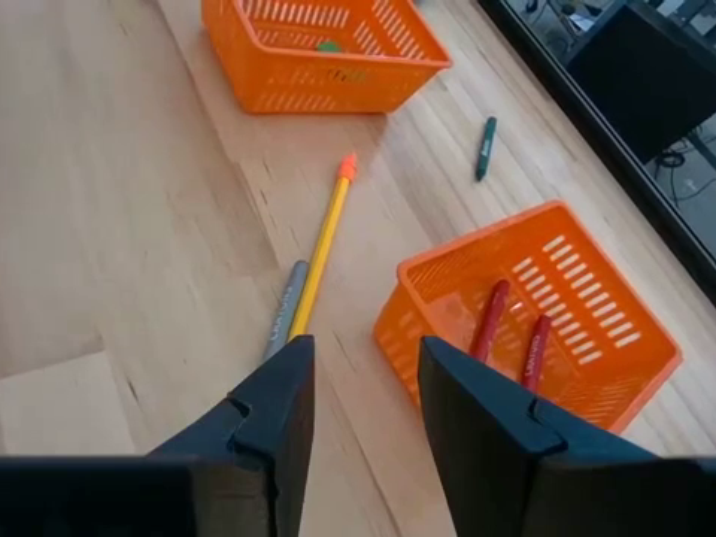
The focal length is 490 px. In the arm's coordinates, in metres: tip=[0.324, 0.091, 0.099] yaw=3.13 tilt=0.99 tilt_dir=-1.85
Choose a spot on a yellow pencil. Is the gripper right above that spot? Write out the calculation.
Yellow pencil: at (318, 261)
Going straight down, the gripper lands at: (249, 461)
Error right in the picture ≈ 0.028 m
Error up in the picture ≈ 0.105 m
Picture right, in the arm's axes = (cos(yaw), sin(yaw)) = (cos(3.13), sin(3.13)) = (-1.000, 0.012)
Picture up, in the arm's axes = (-sin(yaw), cos(yaw)) = (-0.012, -1.000)
Move = error right * picture right + error up * picture up = 0.028 * (-1.000, 0.012) + 0.105 * (-0.012, -1.000) = (-0.029, -0.105) m
New position = tip + move = (0.324, 0.091) + (-0.029, -0.105) = (0.295, -0.014) m
Length of the move = sqrt((-0.029)^2 + (-0.105)^2) = 0.109 m
Lined up (within 0.02 m)? 0.109 >= 0.02, so no
